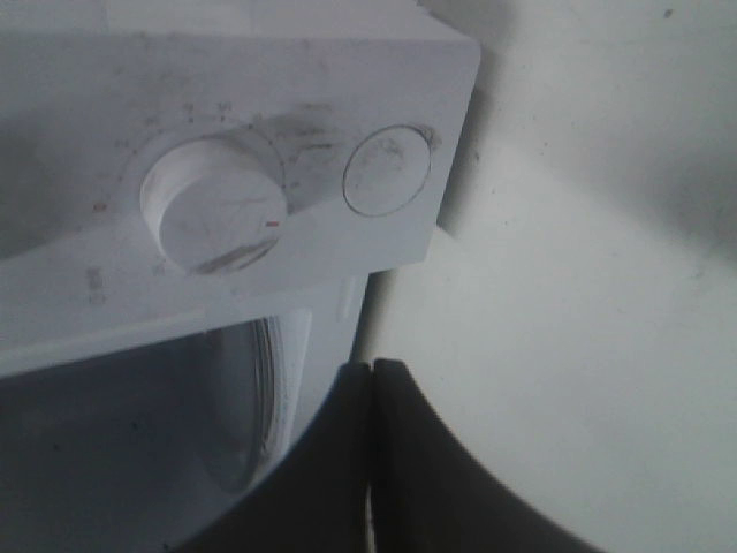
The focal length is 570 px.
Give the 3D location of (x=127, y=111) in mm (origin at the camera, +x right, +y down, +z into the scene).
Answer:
(-59, -35, 143)

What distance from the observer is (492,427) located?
0.802ft

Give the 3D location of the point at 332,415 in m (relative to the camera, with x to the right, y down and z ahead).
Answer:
(-0.006, 0.026, 0.093)

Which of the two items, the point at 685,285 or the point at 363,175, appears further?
the point at 363,175

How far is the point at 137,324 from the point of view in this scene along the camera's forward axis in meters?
0.184

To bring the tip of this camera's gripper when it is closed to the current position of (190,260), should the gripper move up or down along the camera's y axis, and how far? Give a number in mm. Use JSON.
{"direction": "up", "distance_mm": 29}

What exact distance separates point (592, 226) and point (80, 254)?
0.153m

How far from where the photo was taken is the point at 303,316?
0.750ft

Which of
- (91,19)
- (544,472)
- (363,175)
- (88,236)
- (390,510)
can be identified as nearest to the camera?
(390,510)

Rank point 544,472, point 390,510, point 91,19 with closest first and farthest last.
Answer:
1. point 390,510
2. point 91,19
3. point 544,472

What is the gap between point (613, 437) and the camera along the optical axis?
19.2 centimetres

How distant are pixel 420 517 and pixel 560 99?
0.156 meters

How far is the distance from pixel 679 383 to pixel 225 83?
0.502 feet

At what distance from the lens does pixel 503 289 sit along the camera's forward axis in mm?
225

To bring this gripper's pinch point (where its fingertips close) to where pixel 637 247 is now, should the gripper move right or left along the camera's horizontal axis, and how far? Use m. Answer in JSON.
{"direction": "right", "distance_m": 0.080}

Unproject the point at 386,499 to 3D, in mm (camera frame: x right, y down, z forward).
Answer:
(3, 38, 91)

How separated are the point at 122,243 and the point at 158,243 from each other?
0.063ft

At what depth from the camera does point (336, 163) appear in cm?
18.4

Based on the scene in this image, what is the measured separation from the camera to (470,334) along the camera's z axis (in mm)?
247

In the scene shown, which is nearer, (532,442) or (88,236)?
(88,236)

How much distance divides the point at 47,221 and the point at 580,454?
185 millimetres

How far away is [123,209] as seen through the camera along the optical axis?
0.158m

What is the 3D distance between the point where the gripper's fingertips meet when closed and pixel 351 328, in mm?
122

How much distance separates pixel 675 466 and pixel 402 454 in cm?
13.2

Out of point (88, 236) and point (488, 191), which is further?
point (488, 191)

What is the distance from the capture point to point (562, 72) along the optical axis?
185 mm

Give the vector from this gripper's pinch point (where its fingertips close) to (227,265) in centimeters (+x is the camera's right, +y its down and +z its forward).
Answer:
(-4.1, -2.8, 4.6)
